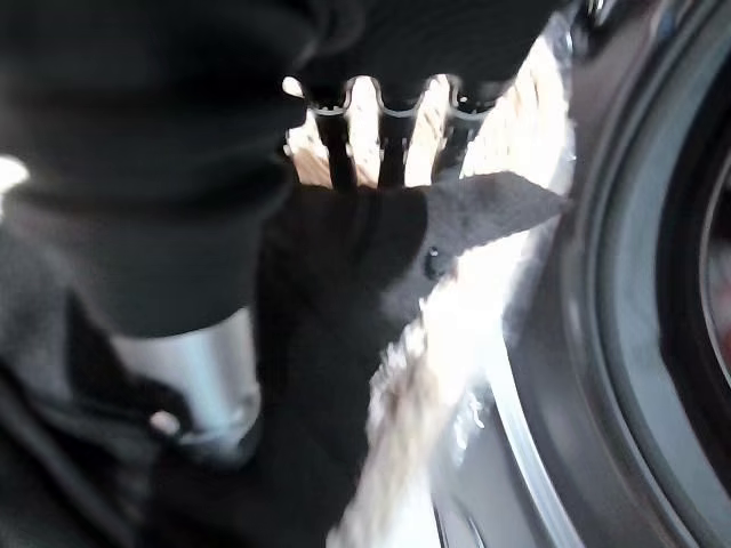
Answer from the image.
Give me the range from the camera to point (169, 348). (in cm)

8.4 centimeters

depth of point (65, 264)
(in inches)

2.4 inches

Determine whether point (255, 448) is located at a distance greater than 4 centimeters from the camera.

yes

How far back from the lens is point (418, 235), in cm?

13.0 centimeters

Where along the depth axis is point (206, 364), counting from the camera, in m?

0.088 meters

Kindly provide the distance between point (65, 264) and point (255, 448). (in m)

0.065 meters

